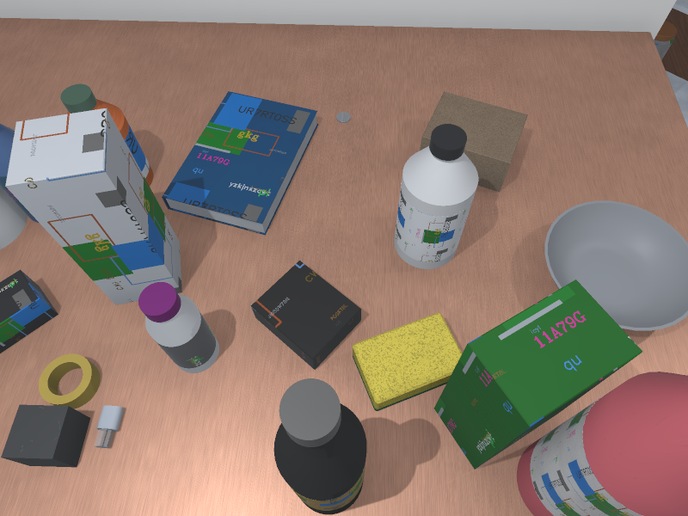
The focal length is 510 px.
(1) Distance of point (143, 177) from the lens? No need to be exact.
Solution: 474 mm.
(2) How do the bottle seen at (178, 328) and the bowl seen at (622, 262) compare, which is closer to the camera?
Solution: The bottle.
(3) Could you figure out which of point (278, 328) and point (291, 185) is farther away?
Solution: Point (291, 185).
(4) How far is point (522, 124) located from the bowl seen at (622, 262)? No need to be exact.
Solution: 189 mm.
(5) Point (419, 380) and point (362, 184): which one is nearer to the camera?
Solution: Point (419, 380).
(6) From the viewpoint of this shot, is the block seen at (46, 436) under 1000 mm away?
Solution: Yes.
(7) what's the real distance the block seen at (46, 436) to the bottle seen at (178, 328)
No need to be exact.
Solution: 145 mm.
